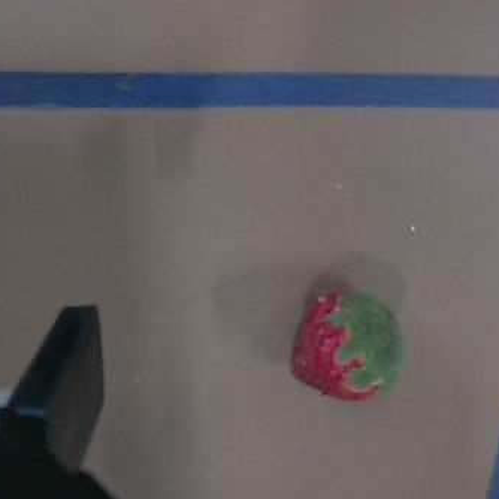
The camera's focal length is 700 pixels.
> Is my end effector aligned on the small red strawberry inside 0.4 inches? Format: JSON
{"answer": false}
